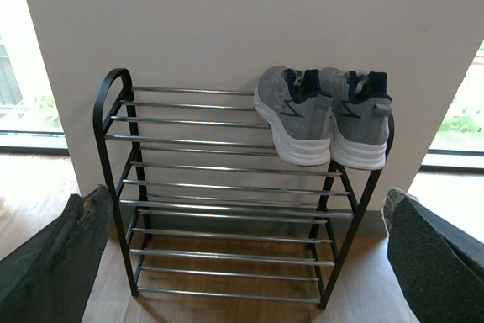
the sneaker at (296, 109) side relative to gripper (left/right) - right
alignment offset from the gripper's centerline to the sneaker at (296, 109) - right by 4 in, down by 6 in
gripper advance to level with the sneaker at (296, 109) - 14 in
